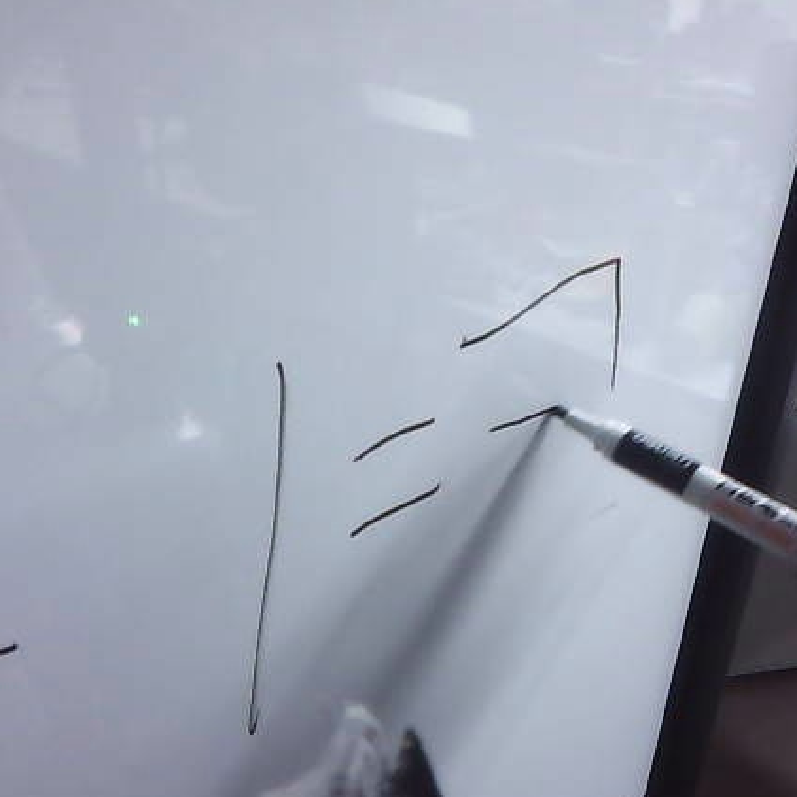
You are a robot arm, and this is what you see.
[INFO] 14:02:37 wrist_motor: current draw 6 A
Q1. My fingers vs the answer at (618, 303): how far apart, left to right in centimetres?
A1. right: 6.5 centimetres

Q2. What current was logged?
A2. 6 A

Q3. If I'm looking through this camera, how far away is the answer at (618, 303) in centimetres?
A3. 33.2 centimetres

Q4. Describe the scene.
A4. A marker is drawing dark strokes on a glossy white surface with a black edge on the right. The strokes include a long near-vertical line, an equals sign and what looks like an unfinished 7. Light reflections and a long shadow fall across the surface.

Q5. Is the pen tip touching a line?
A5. Yes, a short dark one.

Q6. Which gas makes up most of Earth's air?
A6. Nitrogen

